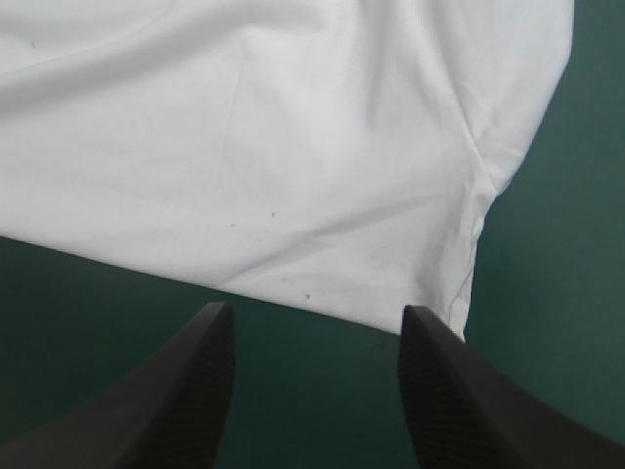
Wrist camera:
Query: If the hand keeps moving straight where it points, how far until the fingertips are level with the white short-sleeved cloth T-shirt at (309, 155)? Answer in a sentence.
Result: That'd be 15.8 centimeters.
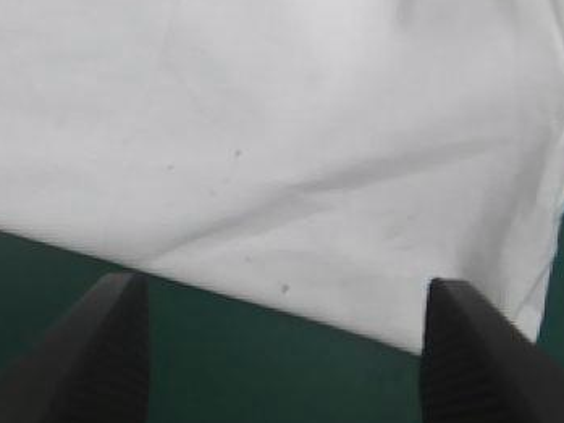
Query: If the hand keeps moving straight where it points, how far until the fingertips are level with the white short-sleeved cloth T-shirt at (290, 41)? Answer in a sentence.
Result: That'd be 16.8 centimeters.
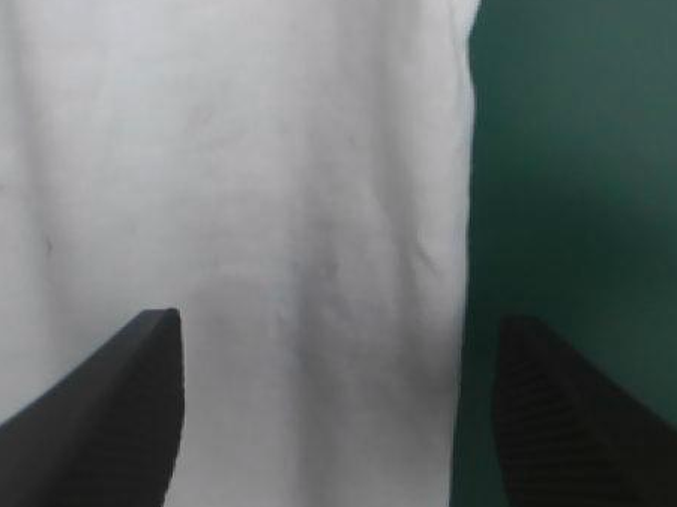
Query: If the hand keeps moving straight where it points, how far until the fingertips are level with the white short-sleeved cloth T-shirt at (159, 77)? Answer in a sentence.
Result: That'd be 2.7 centimeters.
